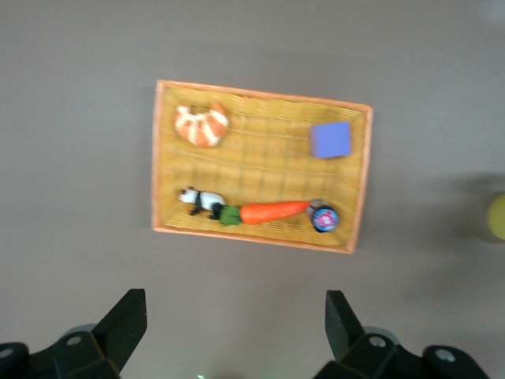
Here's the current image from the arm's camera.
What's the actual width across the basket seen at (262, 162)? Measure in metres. Approximately 0.28 m.
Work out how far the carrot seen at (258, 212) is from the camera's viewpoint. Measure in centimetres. Close to 62 cm.
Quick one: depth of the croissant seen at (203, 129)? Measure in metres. 0.58 m or so.
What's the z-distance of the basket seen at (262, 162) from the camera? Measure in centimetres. 63 cm from the camera.
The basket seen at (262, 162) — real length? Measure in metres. Approximately 0.40 m.
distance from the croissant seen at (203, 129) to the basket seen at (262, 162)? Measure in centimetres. 14 cm or so.
